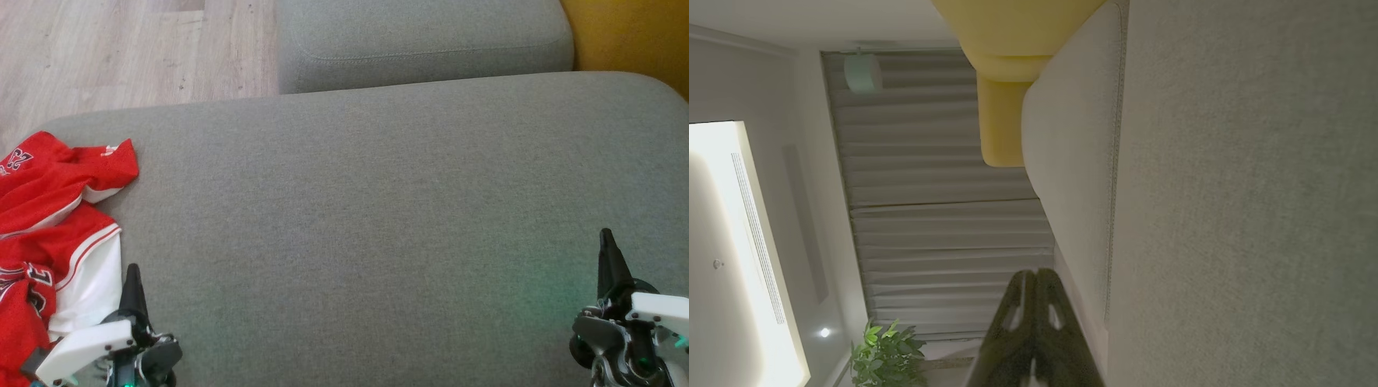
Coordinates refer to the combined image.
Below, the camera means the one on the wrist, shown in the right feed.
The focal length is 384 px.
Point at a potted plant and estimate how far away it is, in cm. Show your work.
Position in the image: (887, 363)
Edge pixels: (851, 371), (921, 366)
Apparent size = √((921 - 851)² + (371 - 366)²) = 70 px
Actual size ≈ 61.2 cm
Depth = focal length · actual size / apparent size = 384 · 61.2 / 70 = 335.7 cm
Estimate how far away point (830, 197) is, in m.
3.69
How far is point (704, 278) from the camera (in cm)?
234.4
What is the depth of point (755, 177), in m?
2.72
